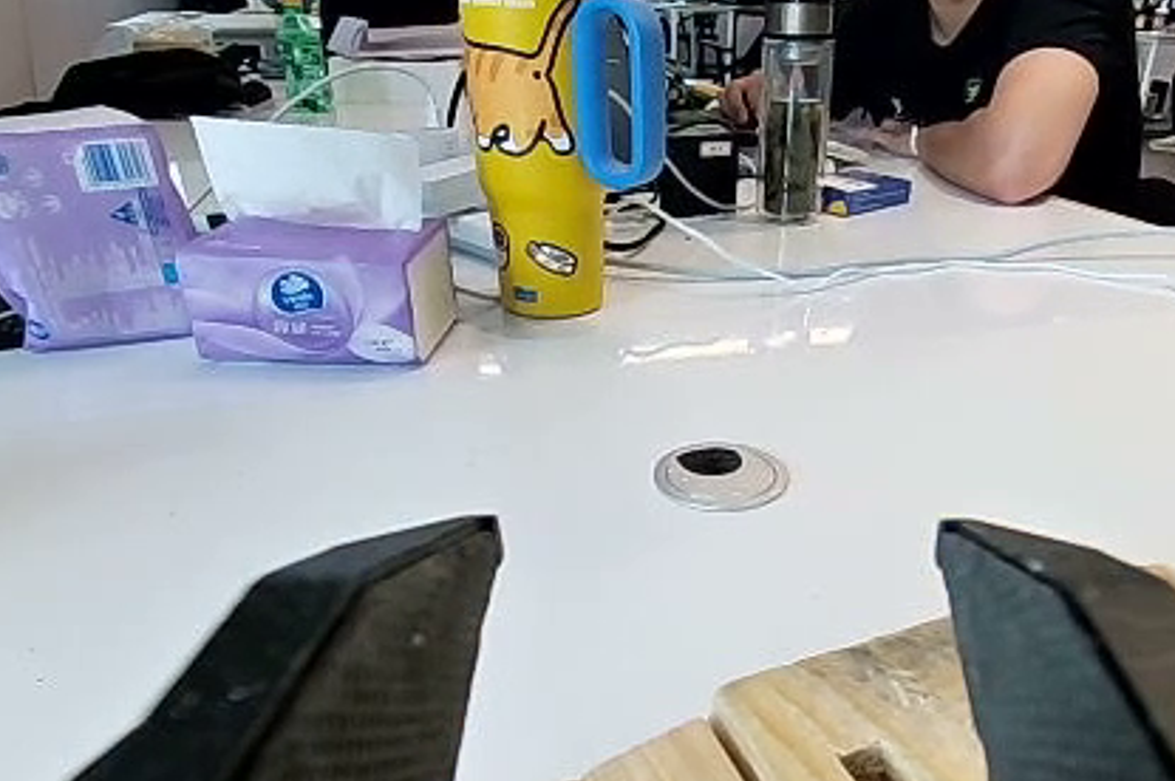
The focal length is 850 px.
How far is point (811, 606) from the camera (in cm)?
29.2
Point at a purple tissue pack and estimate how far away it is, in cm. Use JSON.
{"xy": [72, 210], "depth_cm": 43.9}
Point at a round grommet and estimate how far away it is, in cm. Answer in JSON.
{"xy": [712, 476], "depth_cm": 36.3}
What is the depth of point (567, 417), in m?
0.419
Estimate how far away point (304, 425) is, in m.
0.401
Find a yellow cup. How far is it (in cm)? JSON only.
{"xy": [536, 9], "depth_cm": 46.0}
